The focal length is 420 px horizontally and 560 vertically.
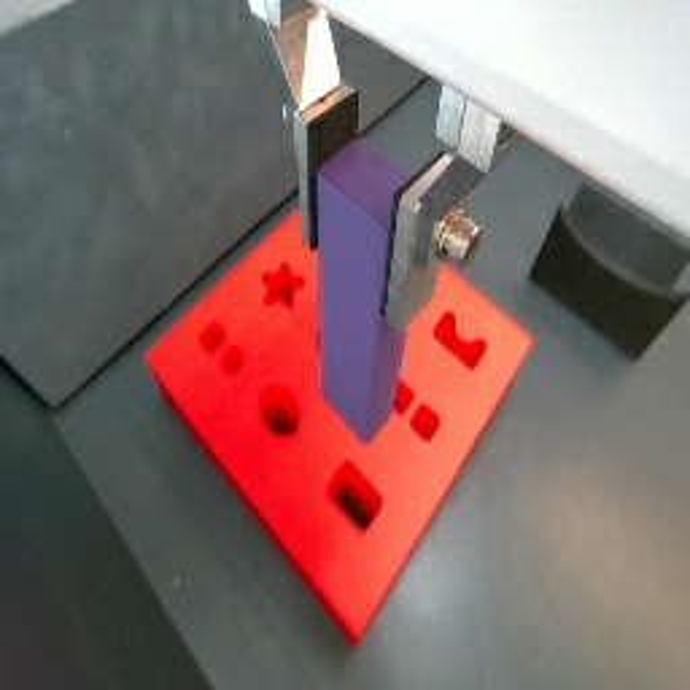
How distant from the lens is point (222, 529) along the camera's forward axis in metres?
0.33

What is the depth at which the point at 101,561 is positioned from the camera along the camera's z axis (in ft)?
0.93

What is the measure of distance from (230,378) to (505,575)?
0.790 feet

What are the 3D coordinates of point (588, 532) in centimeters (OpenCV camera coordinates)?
(20.2, 11.1, 33.6)

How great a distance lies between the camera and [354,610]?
10.42 inches

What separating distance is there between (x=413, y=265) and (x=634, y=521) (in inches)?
13.05

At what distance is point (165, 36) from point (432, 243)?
0.40 metres

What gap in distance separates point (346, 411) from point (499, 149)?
12.7 centimetres

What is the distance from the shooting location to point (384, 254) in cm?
13.2

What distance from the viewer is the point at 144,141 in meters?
0.39

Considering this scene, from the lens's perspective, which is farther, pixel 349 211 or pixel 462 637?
pixel 462 637

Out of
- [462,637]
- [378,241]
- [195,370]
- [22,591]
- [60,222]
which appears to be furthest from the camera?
[60,222]

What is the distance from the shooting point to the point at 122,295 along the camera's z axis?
0.39m

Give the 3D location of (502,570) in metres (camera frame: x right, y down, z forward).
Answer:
(0.127, 0.128, 0.322)

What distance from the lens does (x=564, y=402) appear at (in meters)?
0.39

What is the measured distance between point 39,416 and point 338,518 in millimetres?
262

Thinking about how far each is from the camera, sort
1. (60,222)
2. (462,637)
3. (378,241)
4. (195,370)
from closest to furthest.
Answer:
(378,241), (462,637), (195,370), (60,222)

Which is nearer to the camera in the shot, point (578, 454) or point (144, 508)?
point (144, 508)

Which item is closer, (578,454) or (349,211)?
(349,211)

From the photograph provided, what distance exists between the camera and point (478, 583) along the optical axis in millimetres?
318

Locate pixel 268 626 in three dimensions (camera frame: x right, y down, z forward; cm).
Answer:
(-5.0, 15.1, 30.3)

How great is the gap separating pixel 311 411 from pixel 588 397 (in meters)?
0.26

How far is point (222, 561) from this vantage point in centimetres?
32.1
